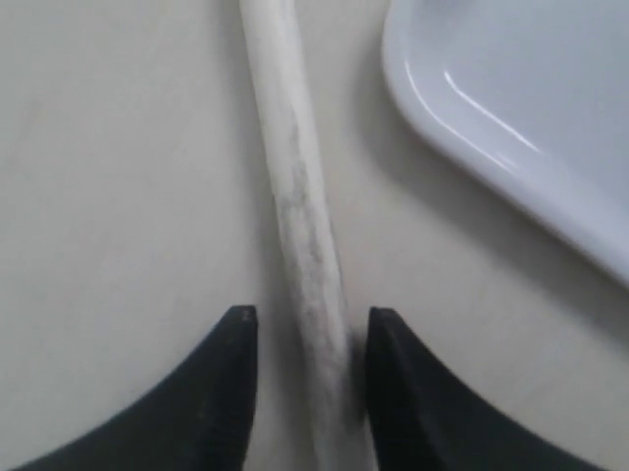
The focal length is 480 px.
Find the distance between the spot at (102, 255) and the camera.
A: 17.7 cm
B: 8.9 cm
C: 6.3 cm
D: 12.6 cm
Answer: D
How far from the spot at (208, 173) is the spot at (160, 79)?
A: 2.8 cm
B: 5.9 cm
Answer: A
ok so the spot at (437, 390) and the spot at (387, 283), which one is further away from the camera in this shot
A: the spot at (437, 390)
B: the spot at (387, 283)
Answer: B
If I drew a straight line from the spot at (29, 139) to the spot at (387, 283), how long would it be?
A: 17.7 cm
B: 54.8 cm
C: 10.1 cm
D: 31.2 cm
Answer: C
